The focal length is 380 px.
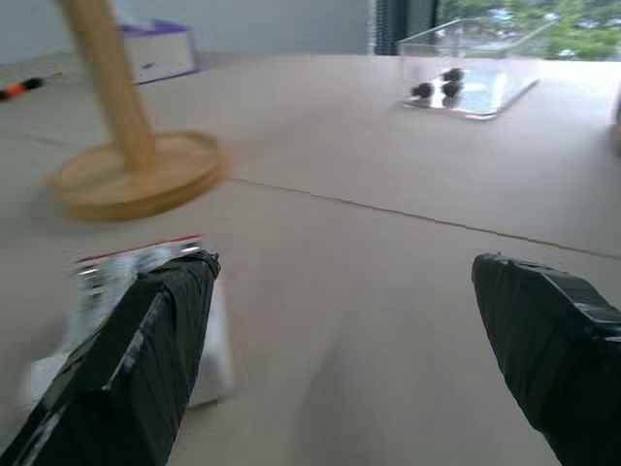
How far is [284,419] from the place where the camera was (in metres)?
0.13

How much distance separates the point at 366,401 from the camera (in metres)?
0.13

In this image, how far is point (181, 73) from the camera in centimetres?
57.1

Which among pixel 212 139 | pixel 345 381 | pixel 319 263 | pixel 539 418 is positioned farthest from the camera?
pixel 212 139

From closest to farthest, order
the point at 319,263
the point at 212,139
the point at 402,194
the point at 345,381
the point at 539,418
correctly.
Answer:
1. the point at 539,418
2. the point at 345,381
3. the point at 319,263
4. the point at 402,194
5. the point at 212,139

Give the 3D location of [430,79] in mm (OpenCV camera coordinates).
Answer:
(120, -146, 364)

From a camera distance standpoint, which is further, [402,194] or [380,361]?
[402,194]

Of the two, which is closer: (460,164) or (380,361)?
(380,361)

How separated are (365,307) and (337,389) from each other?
42mm

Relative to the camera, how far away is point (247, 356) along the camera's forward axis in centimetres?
15.1

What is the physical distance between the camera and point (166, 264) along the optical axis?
0.291 ft

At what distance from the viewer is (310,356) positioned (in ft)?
0.49

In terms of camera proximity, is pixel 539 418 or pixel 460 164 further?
pixel 460 164

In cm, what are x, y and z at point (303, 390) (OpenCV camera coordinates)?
(-0.1, 5.7, 13.8)

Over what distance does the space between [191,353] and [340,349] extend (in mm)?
83

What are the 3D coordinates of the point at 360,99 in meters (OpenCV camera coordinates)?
(0.060, -0.144, 0.415)

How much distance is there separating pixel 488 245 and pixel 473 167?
93 millimetres

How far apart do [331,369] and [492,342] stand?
6.9 centimetres

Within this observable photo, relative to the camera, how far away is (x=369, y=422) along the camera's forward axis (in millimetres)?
123

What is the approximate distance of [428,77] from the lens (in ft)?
1.20

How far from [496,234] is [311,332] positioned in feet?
0.39

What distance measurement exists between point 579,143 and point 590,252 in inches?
5.83

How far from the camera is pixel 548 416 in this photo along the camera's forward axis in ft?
0.22
